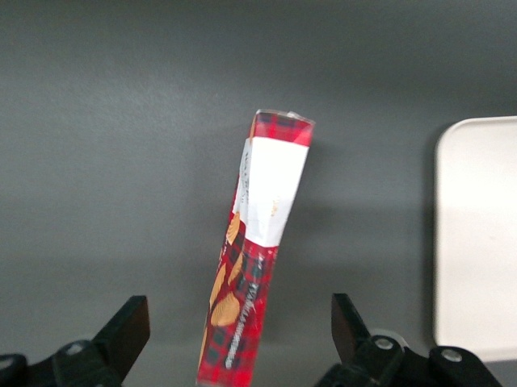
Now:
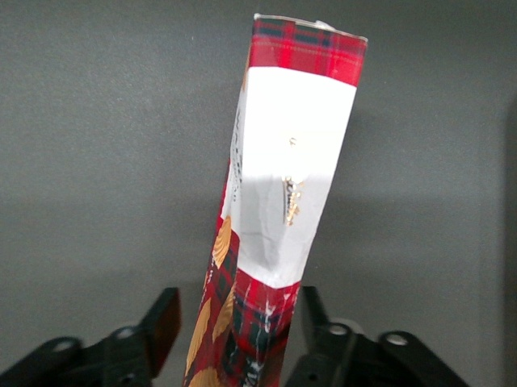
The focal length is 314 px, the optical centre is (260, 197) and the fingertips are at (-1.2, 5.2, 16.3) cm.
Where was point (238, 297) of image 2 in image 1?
[245, 253]
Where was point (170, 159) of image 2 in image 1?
[200, 173]
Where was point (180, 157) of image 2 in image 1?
[206, 172]
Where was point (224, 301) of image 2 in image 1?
[235, 261]
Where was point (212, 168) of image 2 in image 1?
[226, 180]
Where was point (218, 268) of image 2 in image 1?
[230, 245]
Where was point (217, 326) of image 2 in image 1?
[231, 276]
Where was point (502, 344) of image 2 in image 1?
[420, 303]
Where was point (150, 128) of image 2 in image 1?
[187, 153]
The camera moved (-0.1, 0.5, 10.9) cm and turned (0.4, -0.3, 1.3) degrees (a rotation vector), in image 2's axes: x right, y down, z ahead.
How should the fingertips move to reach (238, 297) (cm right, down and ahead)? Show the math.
Same point in image 1: (245, 253)
Lens distortion: small
Without the rotation = (245, 253) rotated by (-0.4, 0.3, -1.3) degrees = (248, 256)
Parallax in y = 256 - 297 = -41 px
Pixels from centre = 256 - 197 = 59 px
Depth = (focal length · move down - pixels from centre · move ahead) / parallax = (314 · 0.5 - 59 · 10.9) / (-41) = (157 - 643.1) / (-41) = -486.1 / (-41) = 11.9 cm
Right of the camera = (x - centre x) · depth / focal length = (238 - 260) · 11.9 / 314 = -0.8 cm
Down from the camera = (y - centre y) · depth / focal length = (297 - 197) · 11.9 / 314 = 3.8 cm
From the fingertips = (right, down, depth) - fingertips = (-0.8, 3.8, 11.9) - (-1.2, 5.2, 16.3) = (0.4, -1.4, -4.4) cm
Is that point where the fingertips would close? no
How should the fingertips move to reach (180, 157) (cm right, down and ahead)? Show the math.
Same point in image 1: (206, 172)
Lens distortion: small
Without the rotation = (206, 172) rotated by (-0.4, 0.3, -1.3) degrees = (207, 175)
Parallax in x = 207 - 180 = 27 px
Pixels from centre = 207 - 260 = -53 px
Depth = (focal length · move right - pixels from centre · move ahead) / parallax = (314 · (-0.1) - (-53) · 10.9) / 27 = (-31.4 - (-577.7)) / 27 = 546.3 / 27 = 20.2 cm
Right of the camera = (x - centre x) · depth / focal length = (180 - 260) · 20.2 / 314 = -5.1 cm
Down from the camera = (y - centre y) · depth / focal length = (157 - 197) · 20.2 / 314 = -2.6 cm
From the fingertips = (right, down, depth) - fingertips = (-5.1, -2.6, 20.2) - (-1.2, 5.2, 16.3) = (-3.9, -7.8, 3.9) cm
Is that point where the fingertips would close? no
